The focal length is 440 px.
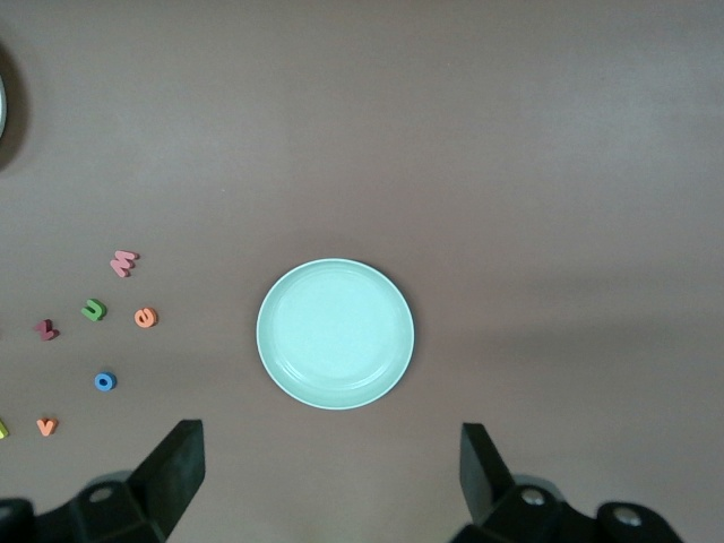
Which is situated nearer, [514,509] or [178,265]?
[514,509]

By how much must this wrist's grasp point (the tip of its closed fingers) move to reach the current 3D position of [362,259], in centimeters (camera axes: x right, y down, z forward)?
(0.8, -7.7, 39.1)

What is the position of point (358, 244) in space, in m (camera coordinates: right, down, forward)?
(-0.009, -0.036, 0.552)

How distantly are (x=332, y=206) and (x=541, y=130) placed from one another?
0.874ft

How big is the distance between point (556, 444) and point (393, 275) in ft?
1.059

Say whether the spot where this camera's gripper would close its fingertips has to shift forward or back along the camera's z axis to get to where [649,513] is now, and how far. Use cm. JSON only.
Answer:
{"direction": "back", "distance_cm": 6.8}

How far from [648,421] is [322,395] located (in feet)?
1.432

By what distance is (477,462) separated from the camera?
0.123 m

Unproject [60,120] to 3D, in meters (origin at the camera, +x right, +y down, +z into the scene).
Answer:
(-0.377, -0.189, 0.537)

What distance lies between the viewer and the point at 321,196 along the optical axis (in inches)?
21.35

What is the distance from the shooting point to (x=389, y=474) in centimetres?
61.0

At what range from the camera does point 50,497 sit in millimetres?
639

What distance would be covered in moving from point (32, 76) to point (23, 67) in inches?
0.54

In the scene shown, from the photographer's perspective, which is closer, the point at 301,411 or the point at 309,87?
the point at 309,87

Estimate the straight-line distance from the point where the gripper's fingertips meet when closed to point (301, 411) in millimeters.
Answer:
459

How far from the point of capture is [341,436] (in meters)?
0.602

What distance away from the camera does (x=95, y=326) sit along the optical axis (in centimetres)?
58.6

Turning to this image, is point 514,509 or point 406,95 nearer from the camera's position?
point 514,509

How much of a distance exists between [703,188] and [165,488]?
2.083 feet

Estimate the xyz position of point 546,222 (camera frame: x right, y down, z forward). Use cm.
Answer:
(22.4, -6.3, 53.8)

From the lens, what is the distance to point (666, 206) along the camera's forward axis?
52.9cm

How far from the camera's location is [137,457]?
0.621 m

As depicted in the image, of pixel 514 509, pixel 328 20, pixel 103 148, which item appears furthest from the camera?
pixel 103 148

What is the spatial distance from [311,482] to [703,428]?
1.757ft

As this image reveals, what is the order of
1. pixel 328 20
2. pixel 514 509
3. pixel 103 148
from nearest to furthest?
pixel 514 509 < pixel 328 20 < pixel 103 148

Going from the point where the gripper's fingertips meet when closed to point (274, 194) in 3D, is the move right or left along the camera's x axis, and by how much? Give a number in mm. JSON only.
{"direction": "left", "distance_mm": 102}

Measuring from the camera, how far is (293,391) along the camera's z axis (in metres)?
0.572
